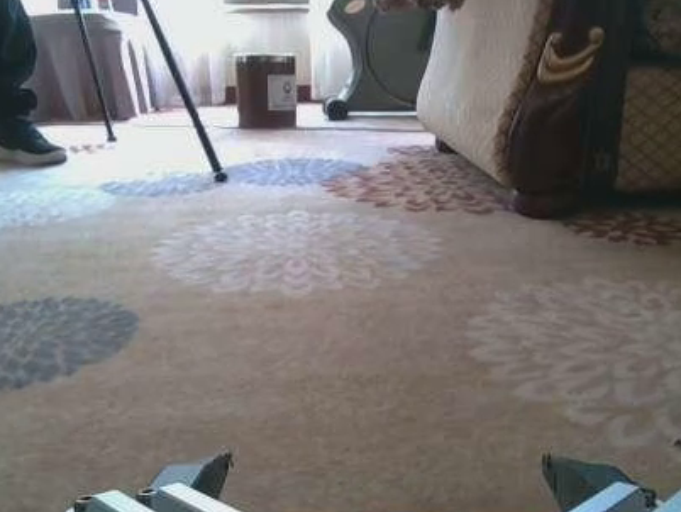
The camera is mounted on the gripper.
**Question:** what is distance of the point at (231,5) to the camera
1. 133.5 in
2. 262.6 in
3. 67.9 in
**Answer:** 1

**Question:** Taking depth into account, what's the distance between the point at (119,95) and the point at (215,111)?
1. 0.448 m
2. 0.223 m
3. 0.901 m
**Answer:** 1

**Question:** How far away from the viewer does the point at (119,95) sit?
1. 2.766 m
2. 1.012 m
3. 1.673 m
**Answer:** 1

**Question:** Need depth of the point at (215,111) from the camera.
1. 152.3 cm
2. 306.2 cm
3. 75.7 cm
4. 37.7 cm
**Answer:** 2

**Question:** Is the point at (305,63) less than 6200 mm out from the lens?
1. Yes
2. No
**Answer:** 1

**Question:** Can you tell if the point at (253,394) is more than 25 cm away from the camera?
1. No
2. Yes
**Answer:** 2

